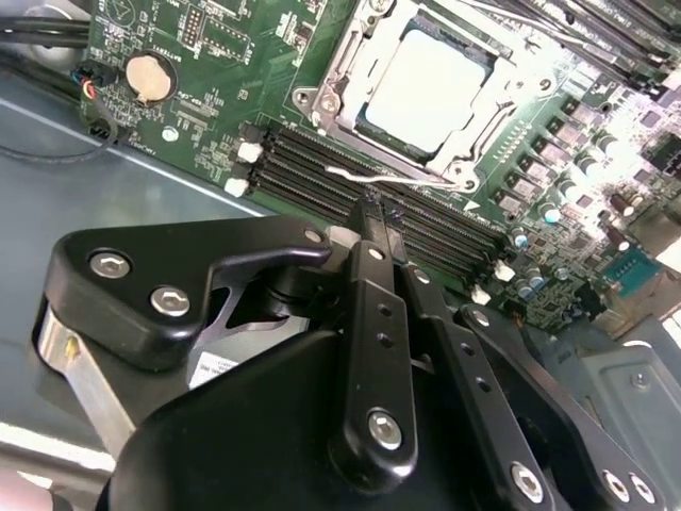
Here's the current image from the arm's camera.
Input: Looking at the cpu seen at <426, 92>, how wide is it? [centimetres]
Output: 4.2 cm or so.
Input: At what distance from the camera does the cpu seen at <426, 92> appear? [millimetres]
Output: Roughly 184 mm.
